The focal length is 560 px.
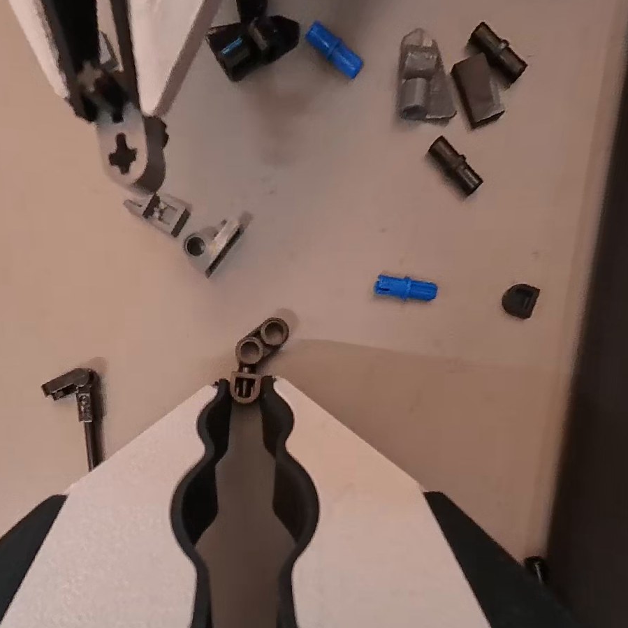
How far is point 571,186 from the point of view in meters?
0.167

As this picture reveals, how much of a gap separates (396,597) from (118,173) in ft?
0.240

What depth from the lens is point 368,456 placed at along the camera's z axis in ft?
0.334

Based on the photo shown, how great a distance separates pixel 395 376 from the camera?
6.14 inches

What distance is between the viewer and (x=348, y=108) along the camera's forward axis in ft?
0.548

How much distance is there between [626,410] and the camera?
0.145 m

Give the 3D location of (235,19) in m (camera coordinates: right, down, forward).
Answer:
(-0.022, -0.074, 0.169)

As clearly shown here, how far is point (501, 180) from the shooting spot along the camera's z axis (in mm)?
166

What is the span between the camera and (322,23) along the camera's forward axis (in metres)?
0.170

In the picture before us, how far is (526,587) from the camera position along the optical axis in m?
0.075

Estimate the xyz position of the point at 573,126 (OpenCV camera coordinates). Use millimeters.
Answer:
(65, -44, 170)

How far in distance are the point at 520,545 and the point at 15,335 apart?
15.1cm

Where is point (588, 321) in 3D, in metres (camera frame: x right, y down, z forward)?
(0.070, 0.005, 0.159)

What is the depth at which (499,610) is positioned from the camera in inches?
2.77
